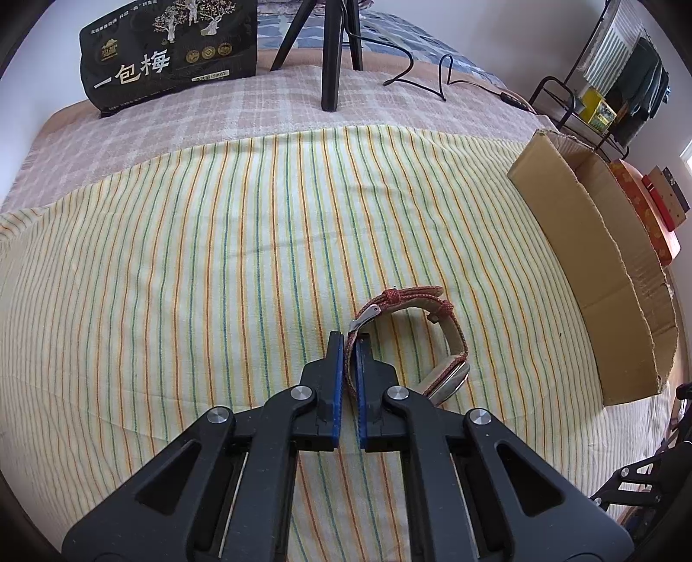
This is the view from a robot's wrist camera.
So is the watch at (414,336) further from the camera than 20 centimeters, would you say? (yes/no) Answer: no
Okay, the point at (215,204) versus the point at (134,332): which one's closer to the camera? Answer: the point at (134,332)
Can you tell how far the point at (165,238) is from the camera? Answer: 13.1 centimeters
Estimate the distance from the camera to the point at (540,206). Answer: 18.5 centimeters
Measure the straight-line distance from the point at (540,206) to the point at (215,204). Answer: 25.6 centimeters
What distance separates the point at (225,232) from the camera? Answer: 14.0 centimeters
